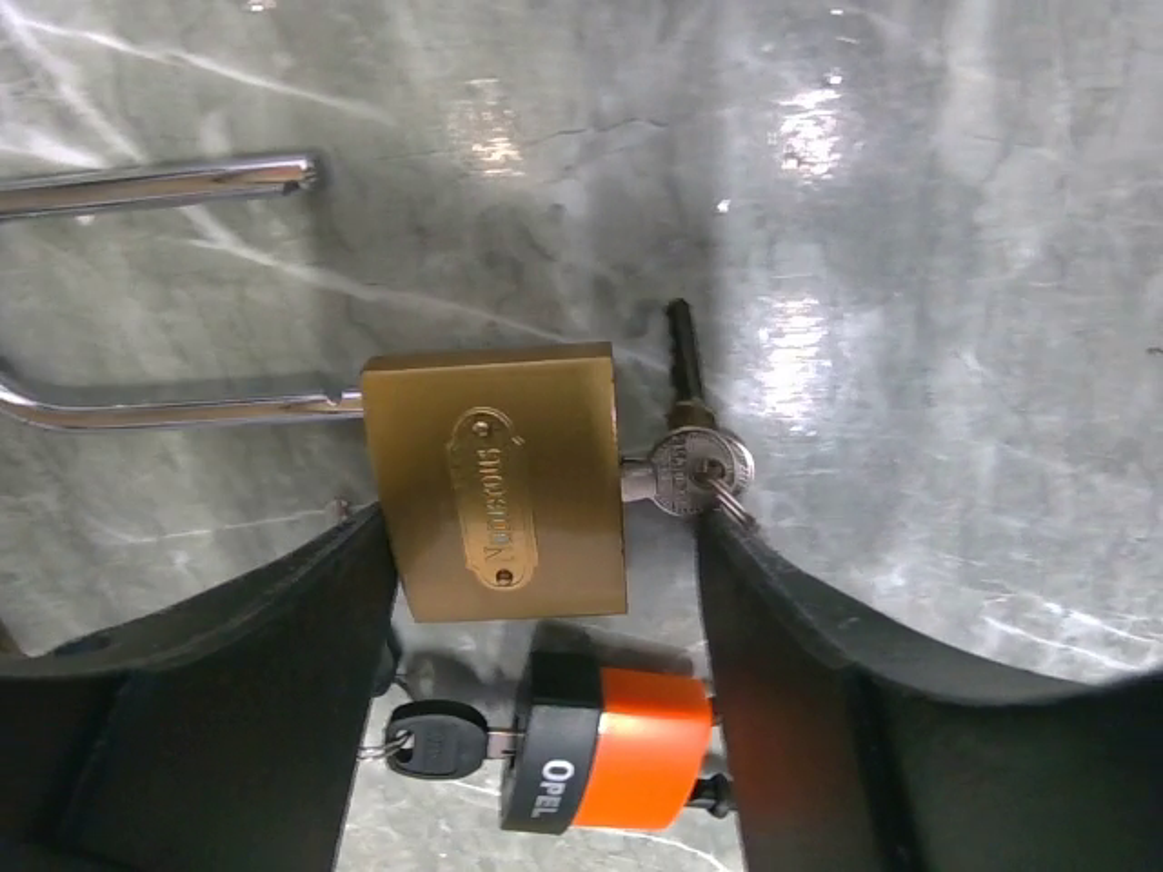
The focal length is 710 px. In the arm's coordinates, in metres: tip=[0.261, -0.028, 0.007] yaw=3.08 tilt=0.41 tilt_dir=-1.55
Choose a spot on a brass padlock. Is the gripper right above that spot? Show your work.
Brass padlock: at (491, 444)
Going straight down, the gripper lands at: (550, 525)
Offset right in the picture ≈ -0.009 m
Offset up in the picture ≈ 0.026 m
Picture right, in the arm's axes = (cos(yaw), sin(yaw)) = (cos(3.08), sin(3.08)) = (-0.998, 0.062)
Picture up, in the arm's axes = (-sin(yaw), cos(yaw)) = (-0.062, -0.998)
Move = offset right × picture right + offset up × picture up = -0.009 × (-0.998, 0.062) + 0.026 × (-0.062, -0.998) = (0.007, -0.027) m
Target = tip + move = (0.261, -0.028) + (0.007, -0.027) = (0.268, -0.055) m
Length of the move = √(0.007² + (-0.027)²) = 0.028 m
Lined up (within 0.02 m)? 0.028 ≥ 0.02, so no
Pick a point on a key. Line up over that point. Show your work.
Key: at (438, 740)
Going straight down, the gripper lands at: (550, 525)
Offset right in the picture ≈ -0.024 m
Offset up in the picture ≈ -0.050 m
Picture right, in the arm's axes = (cos(yaw), sin(yaw)) = (cos(3.08), sin(3.08)) = (-0.998, 0.062)
Picture up, in the arm's axes = (-sin(yaw), cos(yaw)) = (-0.062, -0.998)
Move = offset right × picture right + offset up × picture up = -0.024 × (-0.998, 0.062) + (-0.050) × (-0.062, -0.998) = (0.027, 0.048) m
Target = tip + move = (0.261, -0.028) + (0.027, 0.048) = (0.288, 0.020) m
Length of the move = √(0.027² + 0.048²) = 0.055 m
Lined up before the move (within 0.02 m)? 0.055 ≥ 0.02, so no
